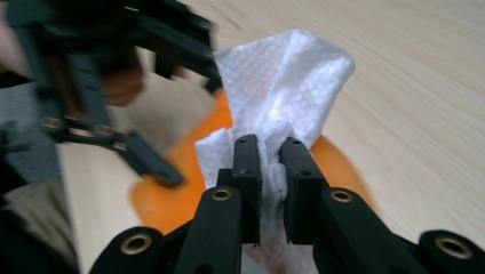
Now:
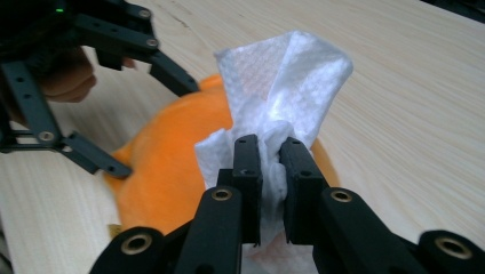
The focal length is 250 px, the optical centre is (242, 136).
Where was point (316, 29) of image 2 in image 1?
[376, 35]
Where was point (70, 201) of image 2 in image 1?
[126, 196]
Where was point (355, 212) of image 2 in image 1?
on the gripper
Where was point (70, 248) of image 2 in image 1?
hidden
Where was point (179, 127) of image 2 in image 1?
hidden
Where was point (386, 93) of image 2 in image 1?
[456, 111]
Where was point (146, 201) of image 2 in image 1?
hidden
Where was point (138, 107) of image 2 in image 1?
[191, 109]
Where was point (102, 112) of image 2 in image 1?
[157, 111]
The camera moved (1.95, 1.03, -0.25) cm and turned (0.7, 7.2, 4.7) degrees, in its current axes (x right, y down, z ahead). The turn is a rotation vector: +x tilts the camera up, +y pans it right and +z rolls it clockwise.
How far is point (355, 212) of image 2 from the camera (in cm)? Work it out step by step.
Match in image 1: it moves with the camera, so can't triangulate
Depth ~ 6.0 cm
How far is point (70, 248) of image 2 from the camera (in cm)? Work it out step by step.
Match in image 1: hidden, so can't triangulate
Depth ~ 17.9 cm
